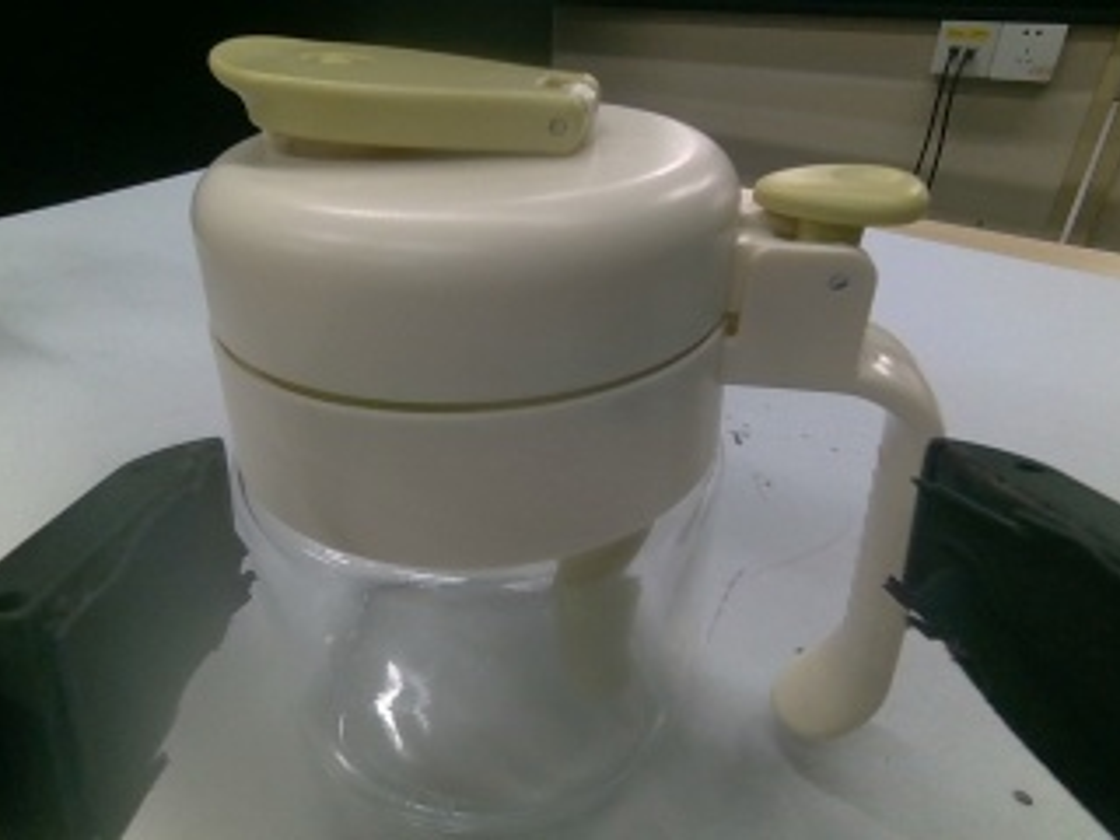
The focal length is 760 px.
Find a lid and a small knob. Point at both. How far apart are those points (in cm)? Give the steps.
Lid: pixel (435, 274), depth: about 8.2 cm
Small knob: pixel (827, 201), depth: about 9.8 cm
Offset in the image plane: about 5.1 cm
Depth offset = 9.8 - 8.2 = 1.6 cm
Distance = sqrt(offset in the image plane^2 + depth offset^2) = sqrt(5.1^2 + 1.6^2) = 5.3 cm
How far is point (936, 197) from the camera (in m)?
1.34
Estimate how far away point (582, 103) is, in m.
0.10
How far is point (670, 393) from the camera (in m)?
0.10
